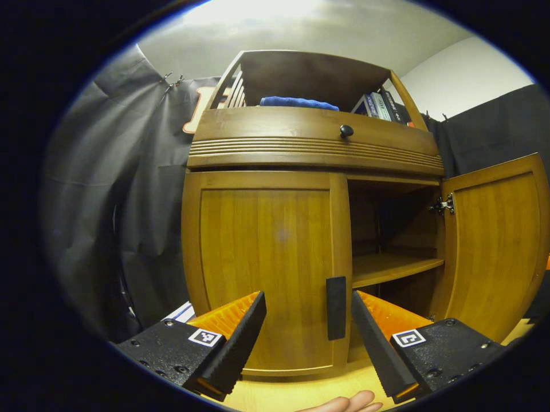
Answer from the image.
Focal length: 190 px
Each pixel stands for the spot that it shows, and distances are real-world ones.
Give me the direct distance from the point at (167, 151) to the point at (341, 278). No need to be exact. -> 76 cm.
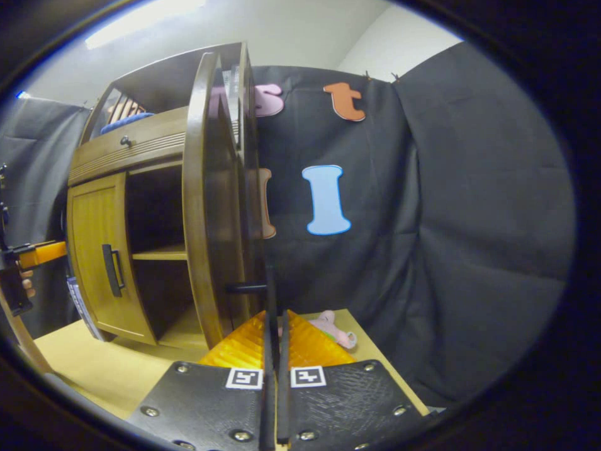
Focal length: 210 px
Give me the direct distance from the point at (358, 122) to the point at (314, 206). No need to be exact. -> 52 cm.
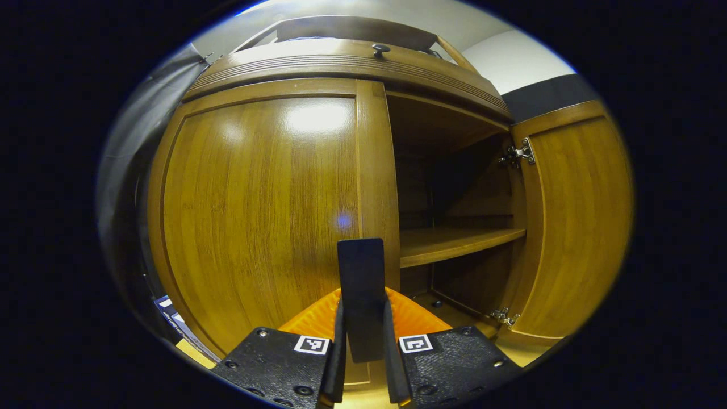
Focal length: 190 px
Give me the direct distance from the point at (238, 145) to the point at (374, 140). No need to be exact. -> 12 cm.
